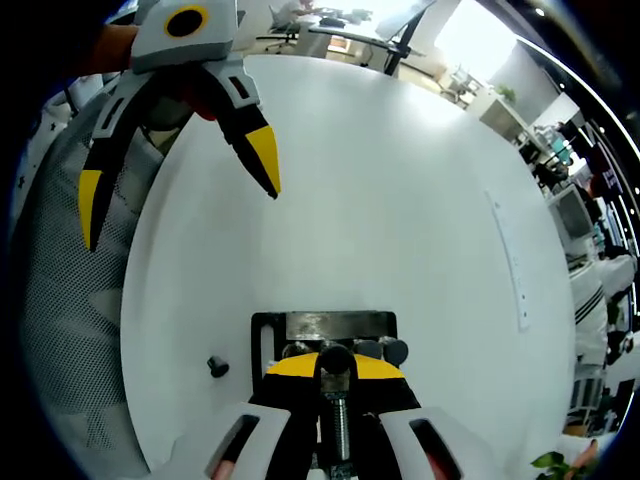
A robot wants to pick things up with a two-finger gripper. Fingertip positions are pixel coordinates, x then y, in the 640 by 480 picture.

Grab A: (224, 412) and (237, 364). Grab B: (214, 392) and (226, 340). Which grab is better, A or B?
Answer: B

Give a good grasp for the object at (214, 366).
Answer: [[205, 346], [231, 386]]

